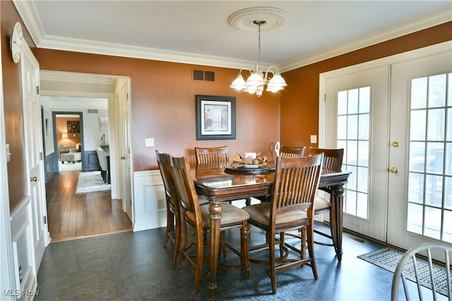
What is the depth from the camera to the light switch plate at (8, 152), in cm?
178.3
